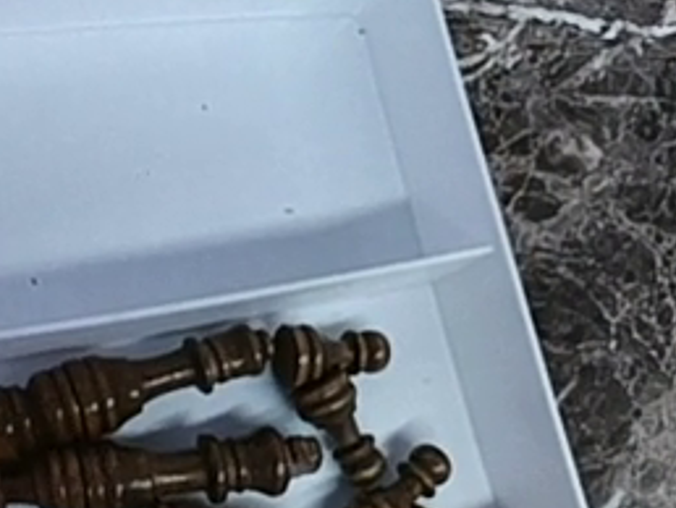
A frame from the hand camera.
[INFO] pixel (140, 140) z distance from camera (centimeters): 22
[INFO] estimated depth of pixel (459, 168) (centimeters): 22
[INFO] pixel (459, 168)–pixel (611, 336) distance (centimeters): 8
